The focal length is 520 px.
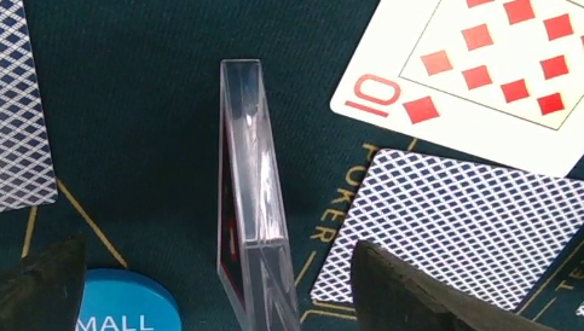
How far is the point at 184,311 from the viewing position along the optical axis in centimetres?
17.4

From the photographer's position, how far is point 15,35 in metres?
0.114

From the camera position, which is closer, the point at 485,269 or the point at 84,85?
the point at 84,85

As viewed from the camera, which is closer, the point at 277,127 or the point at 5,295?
the point at 5,295

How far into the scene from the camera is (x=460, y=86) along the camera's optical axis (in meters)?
0.152

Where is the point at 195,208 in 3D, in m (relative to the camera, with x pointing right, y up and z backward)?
(-0.029, -0.013, -0.152)

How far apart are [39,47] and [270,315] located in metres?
0.082

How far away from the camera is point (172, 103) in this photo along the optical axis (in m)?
0.133

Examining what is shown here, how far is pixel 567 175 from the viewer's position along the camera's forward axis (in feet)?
0.597

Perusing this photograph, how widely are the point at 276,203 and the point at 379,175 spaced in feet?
0.166

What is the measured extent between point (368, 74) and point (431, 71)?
0.018 m

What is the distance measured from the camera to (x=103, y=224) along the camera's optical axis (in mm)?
148

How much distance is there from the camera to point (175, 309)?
6.51 inches

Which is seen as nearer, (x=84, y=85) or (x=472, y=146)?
(x=84, y=85)

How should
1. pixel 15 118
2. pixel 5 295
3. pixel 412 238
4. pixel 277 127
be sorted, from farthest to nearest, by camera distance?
pixel 412 238
pixel 277 127
pixel 15 118
pixel 5 295

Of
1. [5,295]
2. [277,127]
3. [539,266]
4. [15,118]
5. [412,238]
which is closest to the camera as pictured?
[5,295]

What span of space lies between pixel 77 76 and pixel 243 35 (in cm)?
4.2

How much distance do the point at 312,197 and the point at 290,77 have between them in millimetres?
41

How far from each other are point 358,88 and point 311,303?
83 millimetres

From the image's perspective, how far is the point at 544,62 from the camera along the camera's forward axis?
155mm

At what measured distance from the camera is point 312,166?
0.509 ft

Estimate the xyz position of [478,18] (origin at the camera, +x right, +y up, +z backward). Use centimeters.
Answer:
(4.7, 3.8, -14.2)

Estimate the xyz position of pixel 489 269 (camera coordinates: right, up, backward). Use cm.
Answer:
(7.0, -3.8, -19.8)
